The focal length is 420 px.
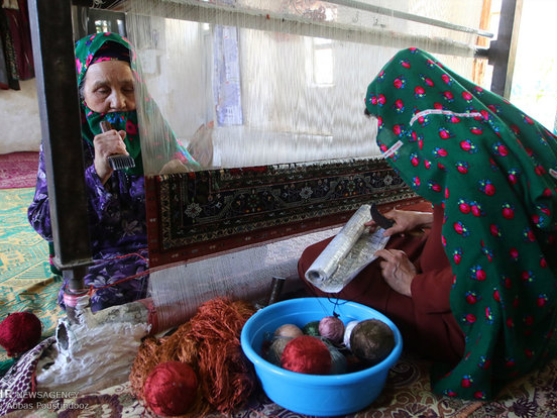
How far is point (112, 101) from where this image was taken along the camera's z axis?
1.35 m

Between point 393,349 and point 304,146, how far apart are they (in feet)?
2.49

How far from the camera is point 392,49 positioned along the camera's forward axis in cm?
169

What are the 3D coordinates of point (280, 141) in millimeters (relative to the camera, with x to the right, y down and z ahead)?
(5, -236, 1462)

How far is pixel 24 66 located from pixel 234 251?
230 inches

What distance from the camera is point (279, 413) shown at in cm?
110

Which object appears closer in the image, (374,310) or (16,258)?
(374,310)

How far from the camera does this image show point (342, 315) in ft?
4.44

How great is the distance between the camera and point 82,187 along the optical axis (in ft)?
3.75

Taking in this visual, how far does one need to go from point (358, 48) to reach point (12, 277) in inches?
70.8

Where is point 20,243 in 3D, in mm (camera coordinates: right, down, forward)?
(-1456, 196, 2352)

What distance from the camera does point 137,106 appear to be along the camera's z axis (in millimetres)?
1193

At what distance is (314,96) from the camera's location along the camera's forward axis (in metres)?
1.50

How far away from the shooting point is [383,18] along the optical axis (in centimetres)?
162

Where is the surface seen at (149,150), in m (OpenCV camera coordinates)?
(-0.38, -0.17, 1.23)

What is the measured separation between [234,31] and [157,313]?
931 mm

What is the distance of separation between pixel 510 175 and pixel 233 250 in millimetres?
893

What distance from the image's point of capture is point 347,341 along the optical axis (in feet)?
4.00

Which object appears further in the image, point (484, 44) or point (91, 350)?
point (484, 44)

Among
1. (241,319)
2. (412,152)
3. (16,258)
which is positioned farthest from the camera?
(16,258)

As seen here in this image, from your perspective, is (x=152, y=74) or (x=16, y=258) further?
(x=16, y=258)

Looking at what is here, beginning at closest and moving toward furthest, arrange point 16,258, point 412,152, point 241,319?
1. point 412,152
2. point 241,319
3. point 16,258

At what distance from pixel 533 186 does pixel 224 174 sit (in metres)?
0.87
